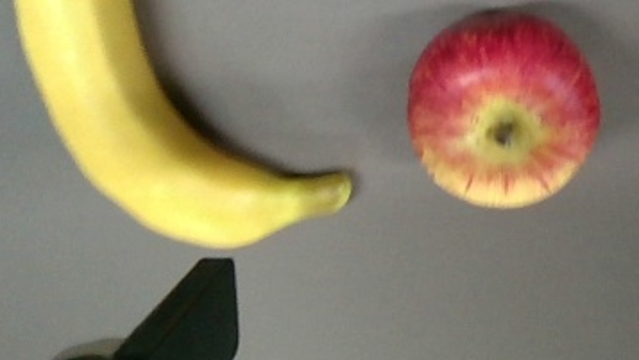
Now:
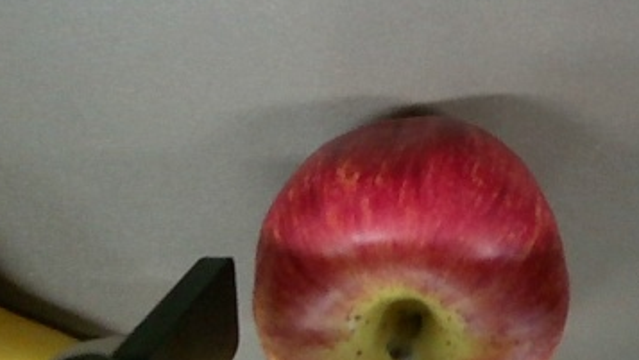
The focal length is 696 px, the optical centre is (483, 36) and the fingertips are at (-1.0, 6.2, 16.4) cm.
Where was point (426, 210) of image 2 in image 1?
[518, 54]
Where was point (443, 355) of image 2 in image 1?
[527, 142]
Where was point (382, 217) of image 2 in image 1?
[492, 58]
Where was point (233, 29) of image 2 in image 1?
out of view
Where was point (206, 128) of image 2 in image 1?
[356, 27]
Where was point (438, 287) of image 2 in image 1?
[525, 99]
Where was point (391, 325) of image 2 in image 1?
[496, 124]
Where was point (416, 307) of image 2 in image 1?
[510, 113]
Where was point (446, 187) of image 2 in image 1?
[528, 41]
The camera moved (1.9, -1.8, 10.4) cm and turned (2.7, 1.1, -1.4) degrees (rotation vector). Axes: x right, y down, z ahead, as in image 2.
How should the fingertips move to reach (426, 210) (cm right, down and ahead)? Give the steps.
In image 1: (518, 54)
Lens distortion: small
Corrected for the turn = (518, 54) rotated by (-2.7, -1.1, 1.4) degrees = (504, 88)
Parallax in y = 88 - 210 = -122 px
Pixels from centre = 88 - 36 = 52 px
Depth = (focal length × move down - pixels from centre × move ahead) / parallax = (696 × (-1.8) - 52 × 10.4) / (-122) = (-1252.8 - 540.8) / (-122) = -1793.6 / (-122) = 14.7 cm
Right of the camera = (x - centre x) × depth / focal length = (426 - 483) × 14.7 / 696 = -1.2 cm
Down from the camera = (y - centre y) × depth / focal length = (210 - 36) × 14.7 / 696 = 3.7 cm
From the fingertips = (right, down, depth) - fingertips = (-1.2, 3.7, 14.7) - (-1.0, 6.2, 16.4) = (-0.2, -2.5, -1.7) cm
Would closing now pinch that exact spot? no
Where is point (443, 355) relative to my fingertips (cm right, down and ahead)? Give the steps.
In image 1: (527, 142)
Lens distortion: small
Corrected for the turn = (527, 142) rotated by (-2.7, -1.1, 1.4) degrees = (511, 177)
Parallax in y = 177 - 355 = -178 px
Pixels from centre = 177 - 36 = 141 px
Depth = (focal length × move down - pixels from centre × move ahead) / parallax = (696 × (-1.8) - 141 × 10.4) / (-178) = (-1252.8 - 1466.4) / (-178) = -2719.2 / (-178) = 15.3 cm
Right of the camera = (x - centre x) × depth / focal length = (443 - 483) × 15.3 / 696 = -0.9 cm
Down from the camera = (y - centre y) × depth / focal length = (355 - 36) × 15.3 / 696 = 7.0 cm
From the fingertips = (right, down, depth) - fingertips = (-0.9, 7.0, 15.3) - (-1.0, 6.2, 16.4) = (0.1, 0.8, -1.1) cm
Would closing now pinch that exact spot? yes
